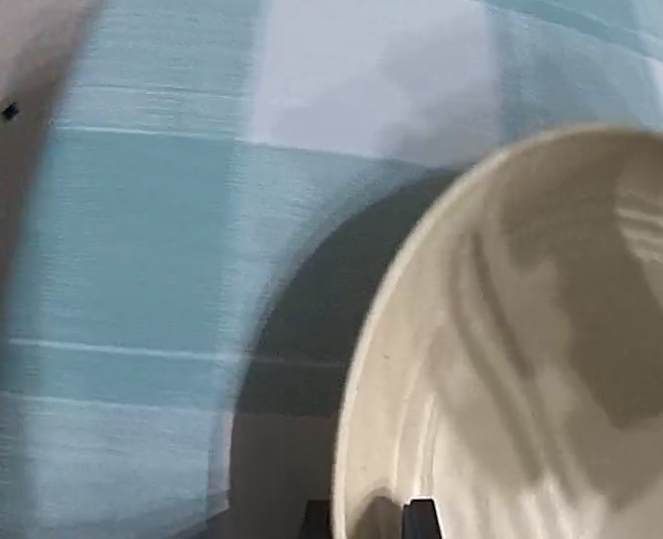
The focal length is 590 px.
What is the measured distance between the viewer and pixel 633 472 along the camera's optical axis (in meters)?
0.135

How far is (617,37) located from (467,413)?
0.164 metres

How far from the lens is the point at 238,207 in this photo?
0.479ft

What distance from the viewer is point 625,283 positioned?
14.8cm

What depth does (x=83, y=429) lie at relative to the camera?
122 millimetres

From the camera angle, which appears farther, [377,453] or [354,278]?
[354,278]

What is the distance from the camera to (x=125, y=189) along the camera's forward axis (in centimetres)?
14.3

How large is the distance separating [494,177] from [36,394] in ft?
0.385

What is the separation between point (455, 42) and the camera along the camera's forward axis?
0.178 metres

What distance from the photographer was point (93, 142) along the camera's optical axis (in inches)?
5.74

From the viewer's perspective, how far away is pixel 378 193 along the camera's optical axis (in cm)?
15.4

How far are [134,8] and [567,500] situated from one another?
0.186m

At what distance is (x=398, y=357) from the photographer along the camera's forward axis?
12.3 cm

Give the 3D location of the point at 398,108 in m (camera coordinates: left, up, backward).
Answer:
(-0.018, 0.047, -0.165)

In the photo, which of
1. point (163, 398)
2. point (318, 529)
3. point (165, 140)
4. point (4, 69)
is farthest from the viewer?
point (4, 69)

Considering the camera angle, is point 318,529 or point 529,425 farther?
point 529,425

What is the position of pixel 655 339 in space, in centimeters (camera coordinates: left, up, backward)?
(-9.0, -1.7, -14.6)

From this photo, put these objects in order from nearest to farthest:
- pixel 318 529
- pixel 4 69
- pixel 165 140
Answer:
pixel 318 529 → pixel 165 140 → pixel 4 69

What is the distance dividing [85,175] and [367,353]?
87 mm

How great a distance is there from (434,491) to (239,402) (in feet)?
0.159

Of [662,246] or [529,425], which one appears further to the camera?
[662,246]

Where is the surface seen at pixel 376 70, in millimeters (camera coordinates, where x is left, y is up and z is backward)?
(-12, 60, -169)

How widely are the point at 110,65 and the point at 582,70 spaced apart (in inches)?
6.04
